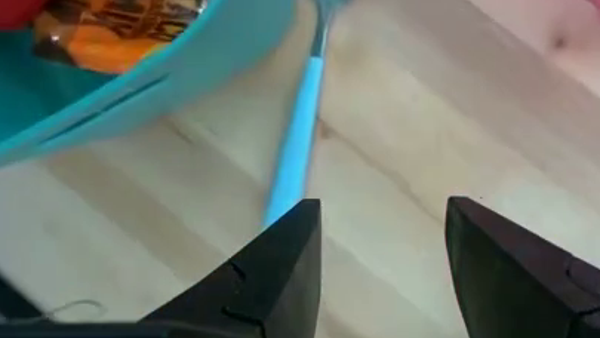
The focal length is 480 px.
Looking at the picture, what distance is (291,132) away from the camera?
24.3cm

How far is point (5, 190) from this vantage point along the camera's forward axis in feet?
0.98

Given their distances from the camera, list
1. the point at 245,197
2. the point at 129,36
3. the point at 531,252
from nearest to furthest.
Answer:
the point at 531,252 → the point at 129,36 → the point at 245,197

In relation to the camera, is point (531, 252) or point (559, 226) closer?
point (531, 252)

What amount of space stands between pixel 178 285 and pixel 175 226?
0.03m

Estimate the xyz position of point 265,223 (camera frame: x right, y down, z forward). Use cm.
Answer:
(-1.6, 2.7, 24.9)

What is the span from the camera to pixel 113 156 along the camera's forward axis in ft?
0.91

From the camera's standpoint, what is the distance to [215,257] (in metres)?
0.27

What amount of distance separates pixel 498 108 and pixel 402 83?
0.05m

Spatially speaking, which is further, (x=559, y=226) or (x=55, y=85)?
(x=55, y=85)

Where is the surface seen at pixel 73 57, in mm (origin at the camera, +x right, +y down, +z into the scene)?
(-103, -51, 229)

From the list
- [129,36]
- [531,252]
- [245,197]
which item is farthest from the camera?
[245,197]

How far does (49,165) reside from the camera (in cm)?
29.0

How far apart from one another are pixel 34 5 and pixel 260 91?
0.11 m

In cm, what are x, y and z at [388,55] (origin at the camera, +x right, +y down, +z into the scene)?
(4.4, -5.6, 23.4)

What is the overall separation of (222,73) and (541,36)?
0.15 m

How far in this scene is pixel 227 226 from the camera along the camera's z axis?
0.873ft

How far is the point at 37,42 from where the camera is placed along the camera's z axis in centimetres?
23.8

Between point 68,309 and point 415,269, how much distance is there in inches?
7.95

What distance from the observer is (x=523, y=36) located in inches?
8.52

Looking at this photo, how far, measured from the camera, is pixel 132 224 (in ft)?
0.92

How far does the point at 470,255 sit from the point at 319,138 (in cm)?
16.3
